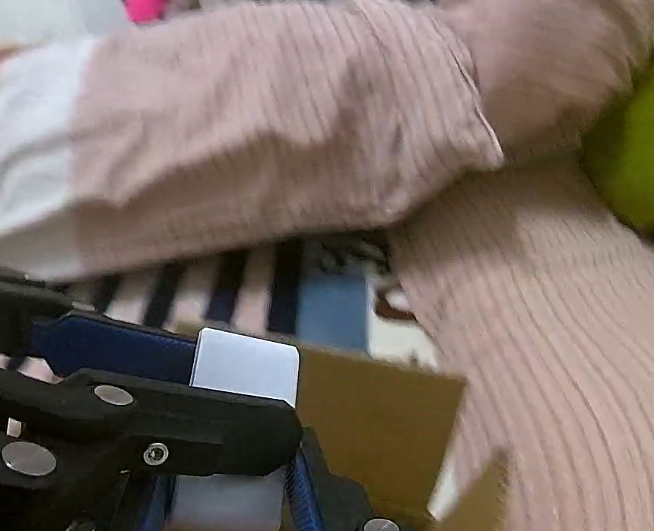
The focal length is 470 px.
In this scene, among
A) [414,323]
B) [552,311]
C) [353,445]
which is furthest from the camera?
[414,323]

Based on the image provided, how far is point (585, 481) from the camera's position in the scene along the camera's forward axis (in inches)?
8.54

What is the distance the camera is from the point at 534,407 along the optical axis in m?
0.28

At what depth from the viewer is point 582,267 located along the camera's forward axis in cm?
37.6

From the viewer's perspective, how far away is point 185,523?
3.74 inches

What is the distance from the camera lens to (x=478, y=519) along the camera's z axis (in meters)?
0.13

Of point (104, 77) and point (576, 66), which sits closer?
point (576, 66)

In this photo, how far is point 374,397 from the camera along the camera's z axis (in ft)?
0.59

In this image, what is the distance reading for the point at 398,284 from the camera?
47.7 cm

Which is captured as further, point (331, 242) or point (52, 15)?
point (52, 15)

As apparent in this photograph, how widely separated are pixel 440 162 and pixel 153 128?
281 mm

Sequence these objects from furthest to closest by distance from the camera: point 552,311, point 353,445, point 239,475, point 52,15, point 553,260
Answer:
point 52,15 > point 553,260 > point 552,311 > point 353,445 > point 239,475

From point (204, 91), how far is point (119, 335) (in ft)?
1.26

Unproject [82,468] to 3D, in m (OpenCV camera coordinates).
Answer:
(-0.034, 0.029, 0.056)

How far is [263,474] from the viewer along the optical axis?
100mm

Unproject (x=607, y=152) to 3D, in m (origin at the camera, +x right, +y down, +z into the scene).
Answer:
(0.302, -0.125, 0.421)

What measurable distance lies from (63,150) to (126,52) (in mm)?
173

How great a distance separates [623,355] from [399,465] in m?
0.21

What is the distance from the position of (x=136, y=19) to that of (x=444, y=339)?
2504 mm

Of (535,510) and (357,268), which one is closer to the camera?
(535,510)

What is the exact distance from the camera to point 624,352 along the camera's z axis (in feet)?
0.93

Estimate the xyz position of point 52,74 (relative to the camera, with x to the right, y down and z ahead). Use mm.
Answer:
(-341, -265, 502)

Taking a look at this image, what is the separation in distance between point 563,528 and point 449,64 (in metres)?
0.34
